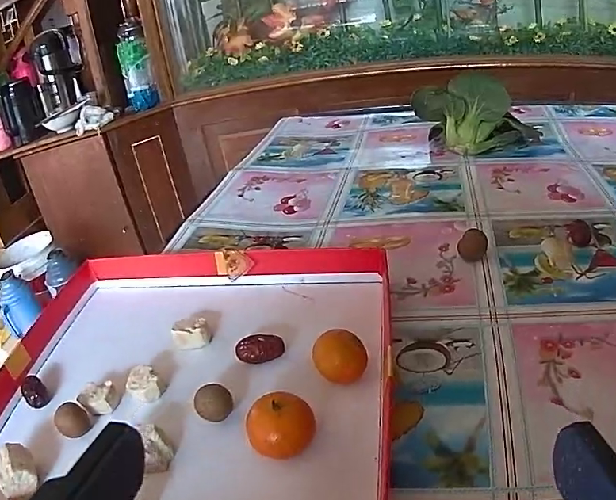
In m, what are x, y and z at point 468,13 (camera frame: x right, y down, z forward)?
(0.468, -0.724, 1.295)

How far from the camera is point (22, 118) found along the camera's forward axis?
4.812 ft

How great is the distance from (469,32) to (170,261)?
4.222ft

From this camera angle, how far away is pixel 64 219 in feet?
5.325

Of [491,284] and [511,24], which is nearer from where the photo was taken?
[491,284]

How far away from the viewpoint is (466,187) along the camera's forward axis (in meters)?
0.491

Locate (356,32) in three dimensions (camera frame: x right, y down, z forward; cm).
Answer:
(13.6, -66.4, 138.0)

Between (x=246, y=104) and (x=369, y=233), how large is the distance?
114.6 cm

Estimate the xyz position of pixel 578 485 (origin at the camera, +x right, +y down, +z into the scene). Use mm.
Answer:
(55, 48, 80)

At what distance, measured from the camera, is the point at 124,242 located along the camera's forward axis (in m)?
1.626

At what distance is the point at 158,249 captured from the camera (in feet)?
5.472

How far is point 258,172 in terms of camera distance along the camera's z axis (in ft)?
2.009

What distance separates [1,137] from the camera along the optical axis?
59.11 inches

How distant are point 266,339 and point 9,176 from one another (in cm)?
207.0

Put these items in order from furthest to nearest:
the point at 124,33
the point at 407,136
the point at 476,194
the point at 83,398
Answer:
the point at 124,33, the point at 407,136, the point at 476,194, the point at 83,398

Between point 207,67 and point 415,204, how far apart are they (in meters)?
1.242

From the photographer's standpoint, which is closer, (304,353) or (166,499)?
(166,499)

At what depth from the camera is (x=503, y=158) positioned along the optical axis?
1.796 feet

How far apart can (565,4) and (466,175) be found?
115.0cm

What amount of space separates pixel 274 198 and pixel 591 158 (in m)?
0.385

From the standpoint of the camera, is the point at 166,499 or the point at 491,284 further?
the point at 491,284

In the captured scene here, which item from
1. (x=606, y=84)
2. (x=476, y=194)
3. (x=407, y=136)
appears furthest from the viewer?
(x=606, y=84)

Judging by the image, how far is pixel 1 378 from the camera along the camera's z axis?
0.279m
